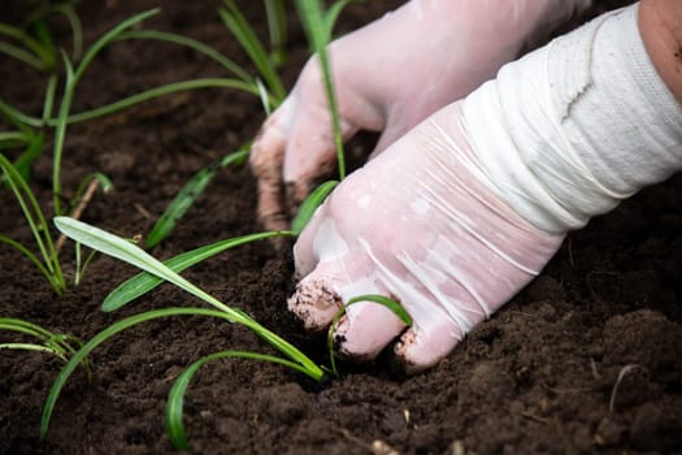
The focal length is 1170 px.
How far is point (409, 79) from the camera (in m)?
0.65
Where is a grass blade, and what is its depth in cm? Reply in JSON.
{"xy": [177, 280], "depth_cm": 55.4}
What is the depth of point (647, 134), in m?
0.55
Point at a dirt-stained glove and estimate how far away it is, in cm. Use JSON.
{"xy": [416, 247], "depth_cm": 57.8}
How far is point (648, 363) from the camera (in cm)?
52.7
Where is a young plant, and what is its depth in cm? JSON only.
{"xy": [166, 274], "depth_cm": 55.5}
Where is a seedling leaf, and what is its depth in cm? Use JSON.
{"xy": [101, 339], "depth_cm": 51.3}
